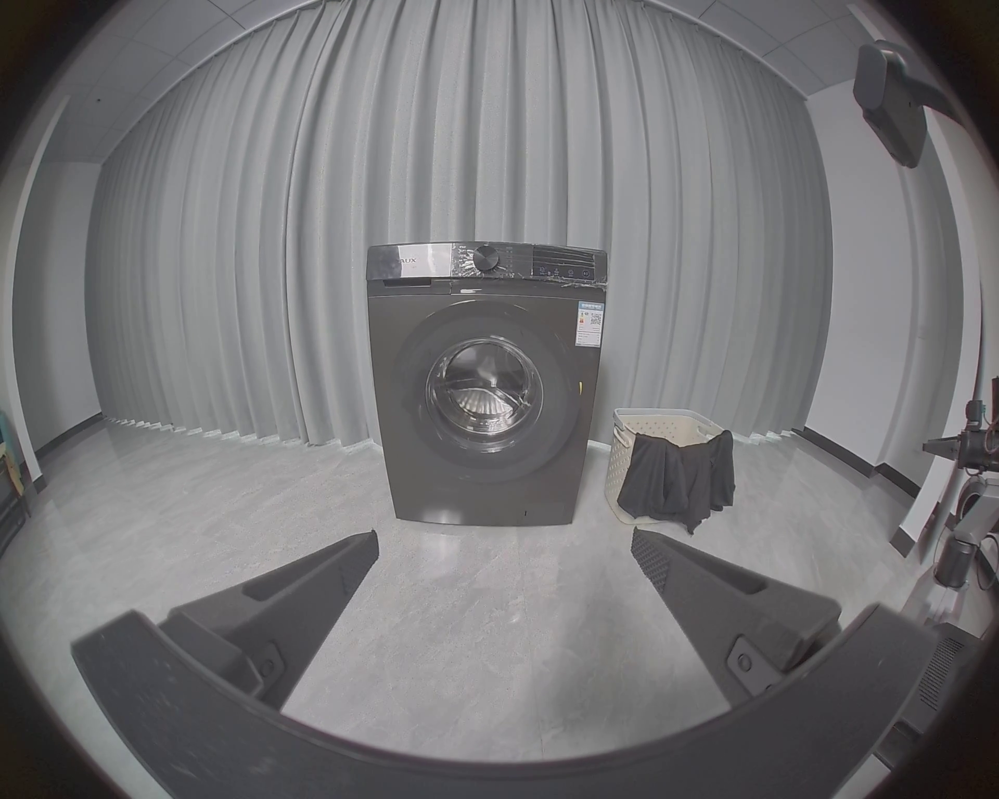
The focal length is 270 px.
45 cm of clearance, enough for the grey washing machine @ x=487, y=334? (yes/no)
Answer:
no
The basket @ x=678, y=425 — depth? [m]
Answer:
~0.987 m
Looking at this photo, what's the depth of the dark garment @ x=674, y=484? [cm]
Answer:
~71.8 cm
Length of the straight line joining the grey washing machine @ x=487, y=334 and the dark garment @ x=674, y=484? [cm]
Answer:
~70.7 cm
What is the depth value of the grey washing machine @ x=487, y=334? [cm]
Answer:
~65.6 cm
